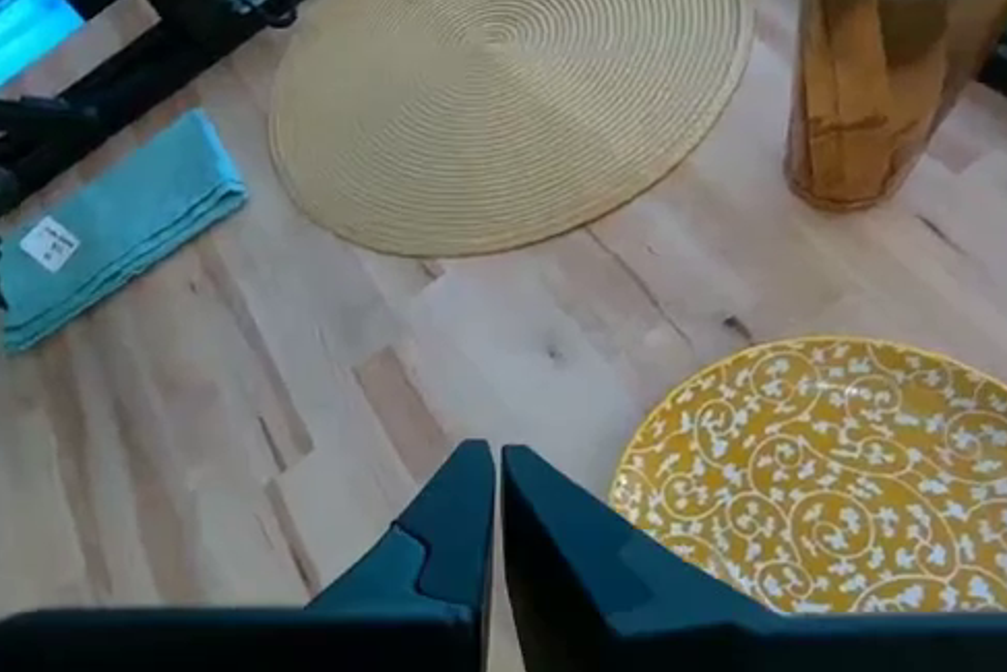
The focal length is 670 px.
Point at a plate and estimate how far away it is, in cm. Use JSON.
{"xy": [844, 472], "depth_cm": 32.3}
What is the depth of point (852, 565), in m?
0.306
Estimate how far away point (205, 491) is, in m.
0.434
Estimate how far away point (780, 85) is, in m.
0.427
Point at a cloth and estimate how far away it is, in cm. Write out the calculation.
Location: (170, 191)
Opposite edges: (7, 298), (224, 153)
Apparent size = √((224 − 7)² + (298 − 153)²) = 261 px
True size ≈ 22.2 cm
Distance = focal length × true size ÷ apparent size = 670 × 22.2 ÷ 261 = 57.0 cm
